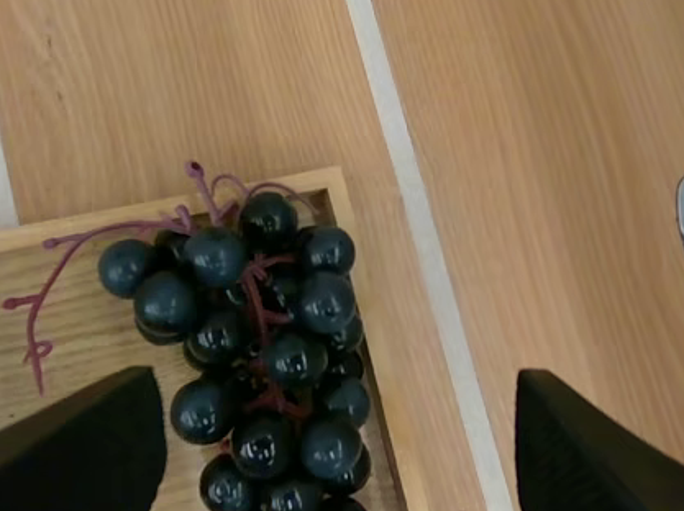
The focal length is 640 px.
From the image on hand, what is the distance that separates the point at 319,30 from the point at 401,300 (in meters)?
0.13

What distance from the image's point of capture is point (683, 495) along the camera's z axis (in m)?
0.07

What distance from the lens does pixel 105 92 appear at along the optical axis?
0.889ft

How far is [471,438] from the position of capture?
0.923ft

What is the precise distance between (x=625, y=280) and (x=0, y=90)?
290 mm

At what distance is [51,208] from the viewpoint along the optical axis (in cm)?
26.3

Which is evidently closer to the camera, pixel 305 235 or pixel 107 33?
pixel 305 235

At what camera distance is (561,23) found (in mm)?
313

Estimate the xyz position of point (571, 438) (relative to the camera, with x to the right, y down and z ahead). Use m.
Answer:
(0.031, 0.025, 0.084)

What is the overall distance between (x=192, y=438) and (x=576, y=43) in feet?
0.85

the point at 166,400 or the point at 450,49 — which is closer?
the point at 166,400

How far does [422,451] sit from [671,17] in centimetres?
26.6

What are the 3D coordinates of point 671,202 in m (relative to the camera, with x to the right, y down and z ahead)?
(0.172, -0.027, 0.314)

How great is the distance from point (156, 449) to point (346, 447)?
101 millimetres

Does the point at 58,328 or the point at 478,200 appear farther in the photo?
the point at 478,200

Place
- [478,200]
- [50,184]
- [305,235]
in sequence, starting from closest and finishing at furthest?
[305,235]
[50,184]
[478,200]

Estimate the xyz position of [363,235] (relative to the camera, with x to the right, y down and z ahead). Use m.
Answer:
(0.010, -0.009, 0.283)

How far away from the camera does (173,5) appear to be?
0.917ft

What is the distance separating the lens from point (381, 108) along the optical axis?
0.955ft

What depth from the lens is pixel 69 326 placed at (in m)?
0.25

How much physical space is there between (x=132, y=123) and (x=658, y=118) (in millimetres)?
259

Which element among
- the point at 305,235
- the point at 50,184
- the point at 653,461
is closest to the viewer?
the point at 653,461

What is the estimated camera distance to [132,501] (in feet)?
0.37
